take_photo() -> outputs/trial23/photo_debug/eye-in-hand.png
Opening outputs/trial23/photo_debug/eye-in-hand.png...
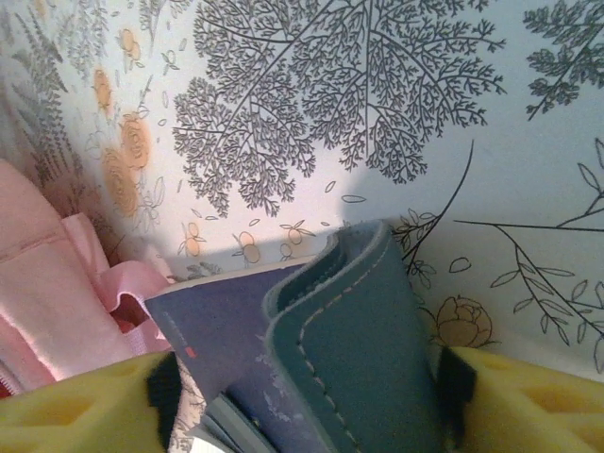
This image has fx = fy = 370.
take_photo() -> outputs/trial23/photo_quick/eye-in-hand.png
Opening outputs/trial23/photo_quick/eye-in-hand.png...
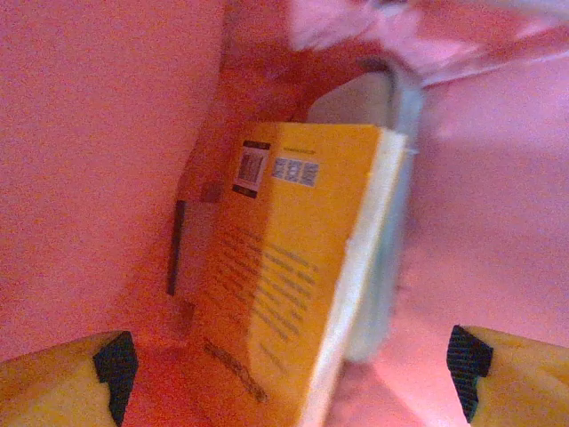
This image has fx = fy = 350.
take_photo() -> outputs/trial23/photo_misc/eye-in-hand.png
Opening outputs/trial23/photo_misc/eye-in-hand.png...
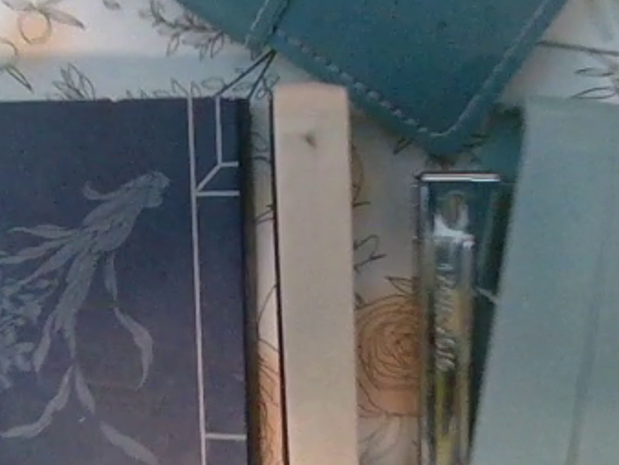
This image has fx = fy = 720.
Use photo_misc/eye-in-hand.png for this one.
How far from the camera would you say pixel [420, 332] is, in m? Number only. 0.130
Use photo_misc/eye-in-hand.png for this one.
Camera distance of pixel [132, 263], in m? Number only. 0.142
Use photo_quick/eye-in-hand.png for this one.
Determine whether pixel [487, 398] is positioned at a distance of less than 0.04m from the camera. No.
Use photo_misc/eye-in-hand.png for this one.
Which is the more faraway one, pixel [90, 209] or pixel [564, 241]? pixel [90, 209]
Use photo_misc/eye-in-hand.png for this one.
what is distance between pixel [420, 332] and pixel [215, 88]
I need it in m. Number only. 0.064
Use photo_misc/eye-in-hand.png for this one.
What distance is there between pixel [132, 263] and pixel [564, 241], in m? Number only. 0.081
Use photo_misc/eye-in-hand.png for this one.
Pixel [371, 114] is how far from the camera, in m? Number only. 0.143
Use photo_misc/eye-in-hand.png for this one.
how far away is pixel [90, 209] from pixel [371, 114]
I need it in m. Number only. 0.058
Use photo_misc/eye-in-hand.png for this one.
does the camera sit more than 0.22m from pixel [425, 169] No.
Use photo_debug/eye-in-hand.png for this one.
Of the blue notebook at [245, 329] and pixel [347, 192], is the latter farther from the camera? No.
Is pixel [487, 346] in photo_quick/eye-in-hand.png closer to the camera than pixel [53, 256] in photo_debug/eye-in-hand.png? Yes.
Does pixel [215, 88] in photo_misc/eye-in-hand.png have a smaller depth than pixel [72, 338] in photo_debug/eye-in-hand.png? Yes.
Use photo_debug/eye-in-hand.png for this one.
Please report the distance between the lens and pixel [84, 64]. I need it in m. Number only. 0.215
